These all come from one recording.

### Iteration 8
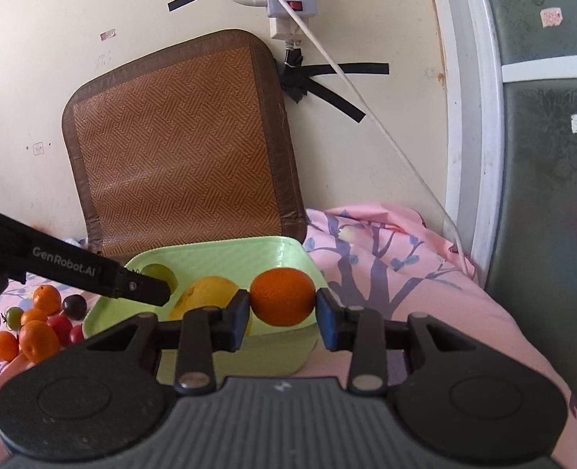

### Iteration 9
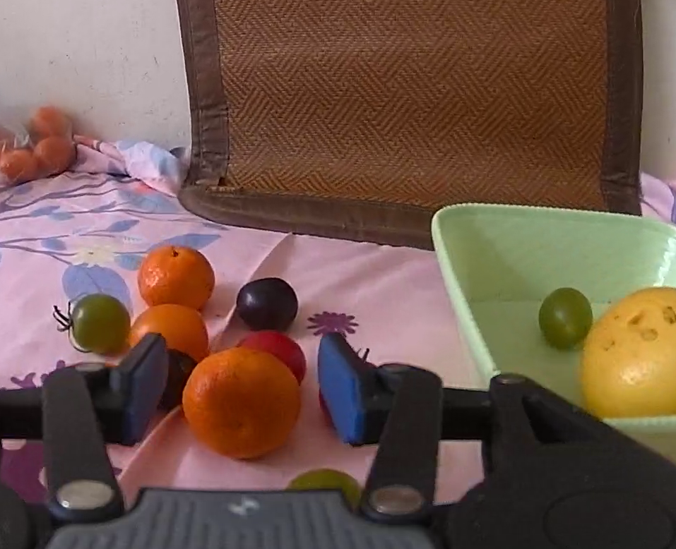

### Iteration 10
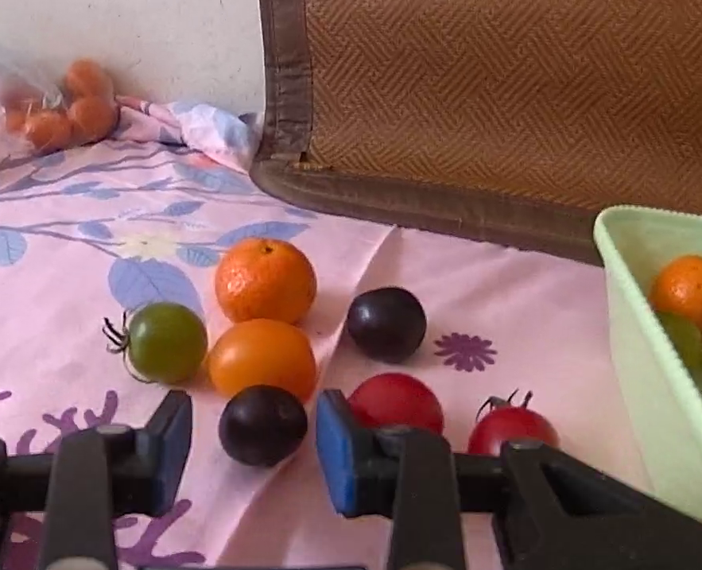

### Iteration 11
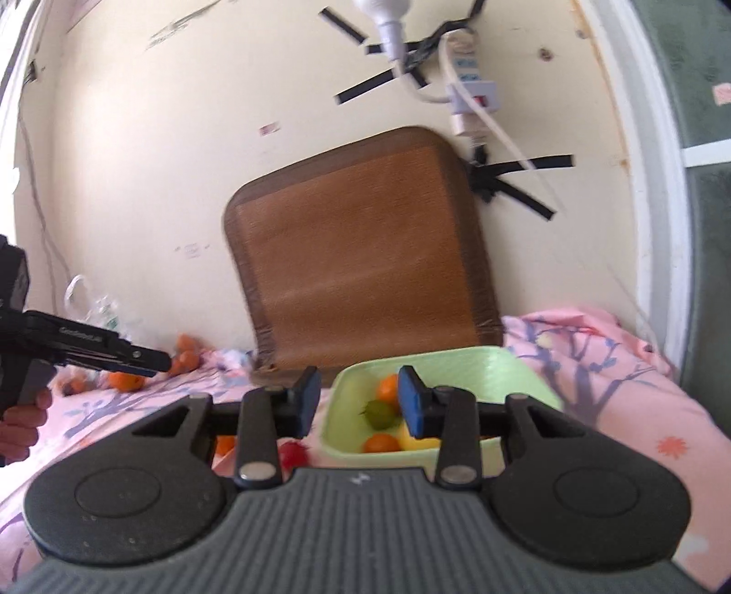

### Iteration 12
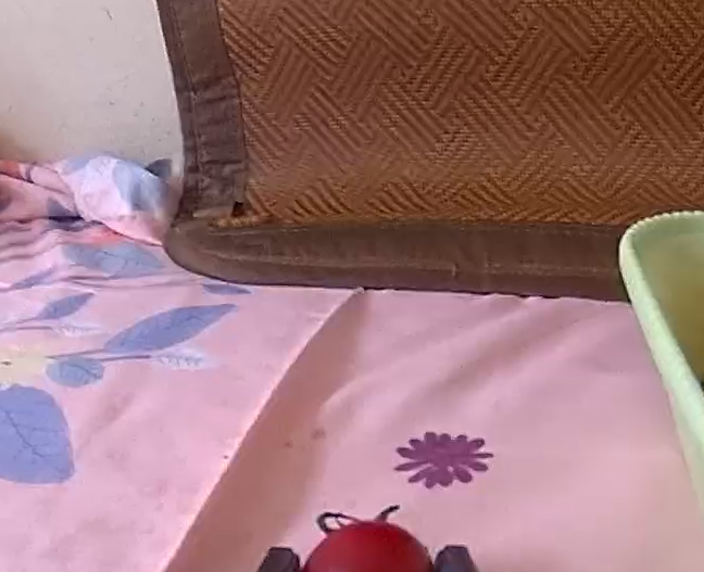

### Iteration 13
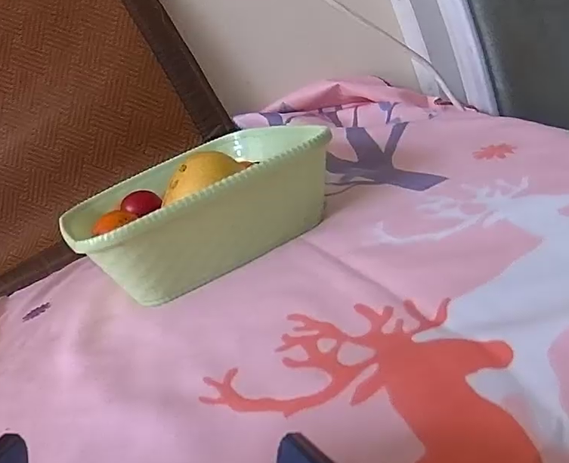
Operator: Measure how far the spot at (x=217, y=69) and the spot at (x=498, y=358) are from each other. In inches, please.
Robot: Around 19.6 in
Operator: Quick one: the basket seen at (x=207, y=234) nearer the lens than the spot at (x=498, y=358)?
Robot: No
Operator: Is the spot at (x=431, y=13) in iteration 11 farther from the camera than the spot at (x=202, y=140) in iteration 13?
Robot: No
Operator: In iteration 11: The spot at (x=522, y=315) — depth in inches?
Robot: Around 18.1 in
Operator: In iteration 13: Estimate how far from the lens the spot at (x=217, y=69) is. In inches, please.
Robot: Around 24.0 in
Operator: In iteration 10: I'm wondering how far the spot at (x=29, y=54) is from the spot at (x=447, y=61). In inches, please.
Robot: Around 14.9 in
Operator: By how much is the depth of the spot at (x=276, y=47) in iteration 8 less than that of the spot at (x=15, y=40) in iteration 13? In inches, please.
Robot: 5.8 in
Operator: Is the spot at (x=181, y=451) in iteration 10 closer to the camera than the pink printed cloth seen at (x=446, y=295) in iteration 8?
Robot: Yes
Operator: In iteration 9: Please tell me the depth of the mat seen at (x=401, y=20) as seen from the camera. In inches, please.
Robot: Around 14.8 in
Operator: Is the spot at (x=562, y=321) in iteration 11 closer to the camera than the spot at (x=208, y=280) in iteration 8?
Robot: No
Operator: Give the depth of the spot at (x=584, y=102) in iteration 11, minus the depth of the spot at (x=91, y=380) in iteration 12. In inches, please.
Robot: 4.4 in
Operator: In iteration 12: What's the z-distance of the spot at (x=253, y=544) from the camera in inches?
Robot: Around 7.3 in
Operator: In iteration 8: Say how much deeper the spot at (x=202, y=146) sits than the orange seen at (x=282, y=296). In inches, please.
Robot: Around 10.6 in
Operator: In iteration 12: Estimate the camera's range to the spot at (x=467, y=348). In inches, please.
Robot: Around 10.5 in
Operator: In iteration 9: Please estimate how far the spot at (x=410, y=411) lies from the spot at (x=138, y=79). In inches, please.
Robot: Around 18.4 in
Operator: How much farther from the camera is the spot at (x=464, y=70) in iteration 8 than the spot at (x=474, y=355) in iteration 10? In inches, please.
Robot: 4.1 in
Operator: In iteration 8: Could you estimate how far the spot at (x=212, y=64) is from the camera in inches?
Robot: Around 14.3 in
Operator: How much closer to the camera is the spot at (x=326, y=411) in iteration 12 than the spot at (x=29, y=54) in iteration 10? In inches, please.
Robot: 9.0 in
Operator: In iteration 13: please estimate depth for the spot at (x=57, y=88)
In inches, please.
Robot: Around 21.3 in
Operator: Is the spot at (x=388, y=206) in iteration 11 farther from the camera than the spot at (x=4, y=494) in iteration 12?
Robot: Yes
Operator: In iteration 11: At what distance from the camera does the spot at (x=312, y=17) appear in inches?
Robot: Around 17.5 in
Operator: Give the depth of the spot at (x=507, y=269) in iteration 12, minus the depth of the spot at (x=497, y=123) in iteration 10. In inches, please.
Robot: -2.7 in
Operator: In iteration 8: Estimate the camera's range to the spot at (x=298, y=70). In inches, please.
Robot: Around 15.1 in
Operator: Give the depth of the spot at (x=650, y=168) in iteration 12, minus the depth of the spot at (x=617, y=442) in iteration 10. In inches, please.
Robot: 6.3 in
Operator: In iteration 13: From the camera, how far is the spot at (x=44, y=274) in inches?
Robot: Around 19.8 in
